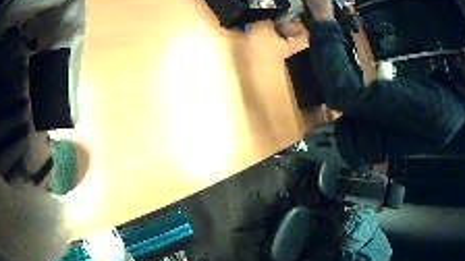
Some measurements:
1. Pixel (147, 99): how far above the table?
~0.0 cm
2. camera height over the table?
~46.8 cm
